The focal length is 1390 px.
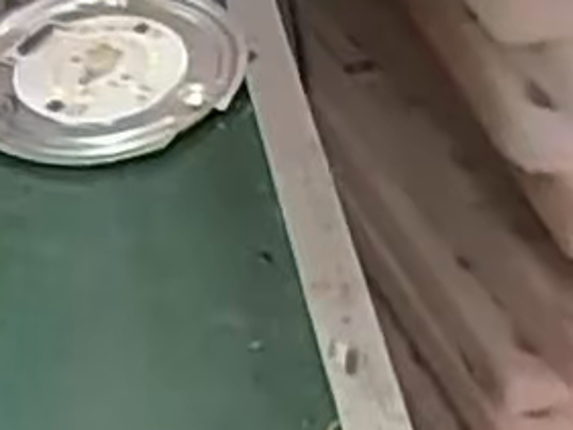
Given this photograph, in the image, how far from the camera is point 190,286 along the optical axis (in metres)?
0.45

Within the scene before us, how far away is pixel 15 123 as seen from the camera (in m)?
0.50

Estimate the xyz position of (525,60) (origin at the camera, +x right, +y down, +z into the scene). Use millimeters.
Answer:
(115, -75, 682)

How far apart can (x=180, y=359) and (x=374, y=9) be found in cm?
55.9

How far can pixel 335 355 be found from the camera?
0.41 meters

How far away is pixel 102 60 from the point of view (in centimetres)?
52.1

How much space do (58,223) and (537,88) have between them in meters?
0.31

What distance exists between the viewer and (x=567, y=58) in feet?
2.22

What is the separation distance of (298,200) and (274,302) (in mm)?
44

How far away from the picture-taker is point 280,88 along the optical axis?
1.667ft

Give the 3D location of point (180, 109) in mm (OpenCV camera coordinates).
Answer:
(-38, -38, 500)

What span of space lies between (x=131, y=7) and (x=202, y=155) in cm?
9.5

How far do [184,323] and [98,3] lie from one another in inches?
6.82

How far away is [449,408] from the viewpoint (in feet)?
3.05

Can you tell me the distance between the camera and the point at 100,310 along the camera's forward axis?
437 mm

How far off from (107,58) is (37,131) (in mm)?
44

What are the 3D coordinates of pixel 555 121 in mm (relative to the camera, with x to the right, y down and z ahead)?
(134, -47, 703)

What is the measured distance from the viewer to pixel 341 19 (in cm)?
96.9
